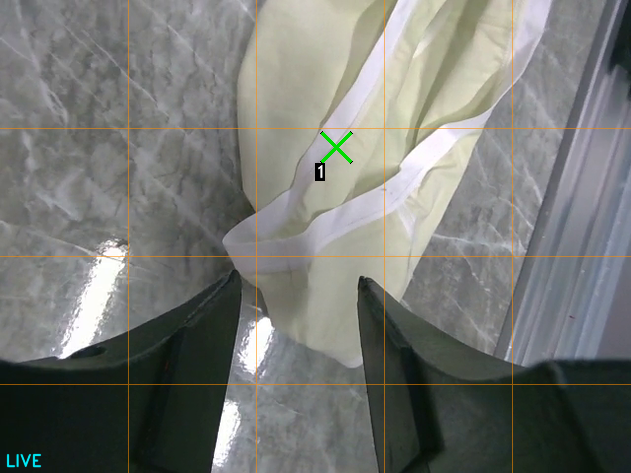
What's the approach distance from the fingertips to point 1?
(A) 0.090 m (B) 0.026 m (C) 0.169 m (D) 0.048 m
(A) 0.090 m
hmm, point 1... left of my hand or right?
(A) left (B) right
(B) right
